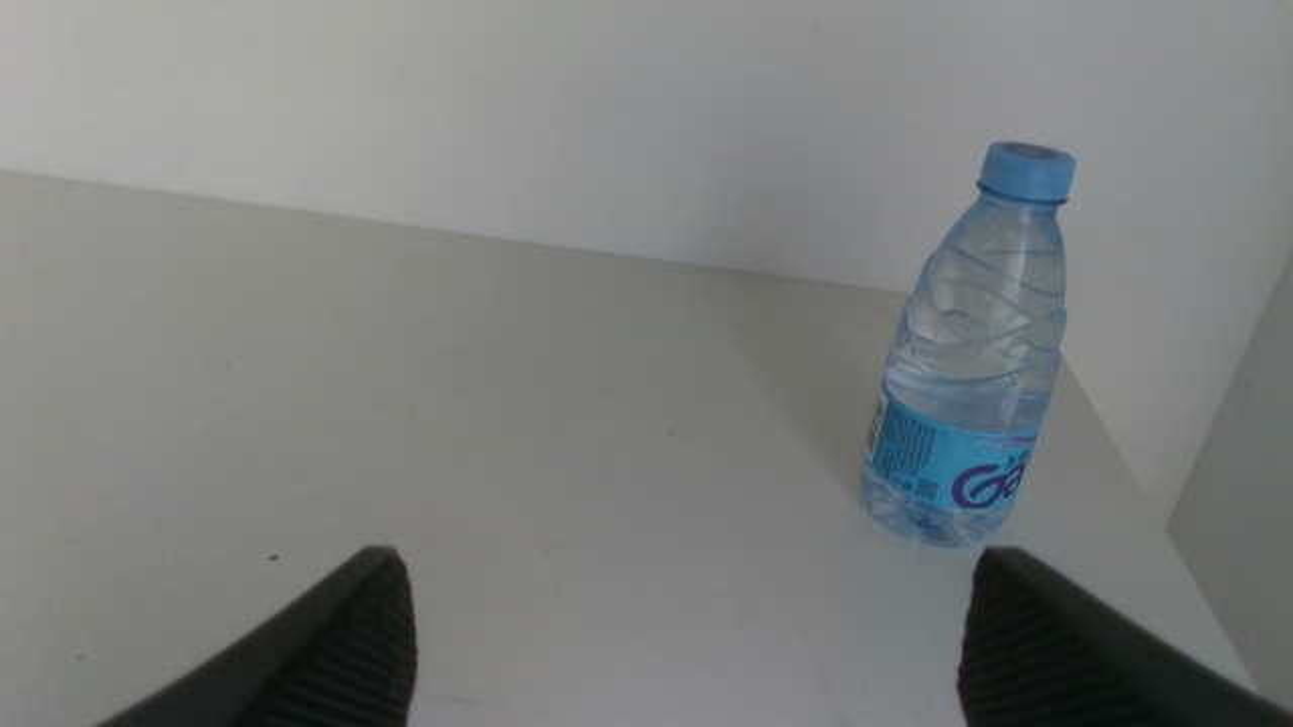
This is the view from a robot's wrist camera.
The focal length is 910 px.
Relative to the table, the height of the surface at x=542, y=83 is 4.5 inches.
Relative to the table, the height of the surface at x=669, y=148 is 3.3 inches.
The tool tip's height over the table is 6.1 inches.
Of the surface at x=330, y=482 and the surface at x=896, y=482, the surface at x=896, y=482 is higher.
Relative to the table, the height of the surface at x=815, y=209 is 2.2 inches.
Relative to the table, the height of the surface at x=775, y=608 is 0.0 inches.
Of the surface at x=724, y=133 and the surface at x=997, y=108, the surface at x=997, y=108 is higher.
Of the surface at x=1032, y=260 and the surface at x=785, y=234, the surface at x=785, y=234 is lower.
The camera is 9.4 inches above the table.
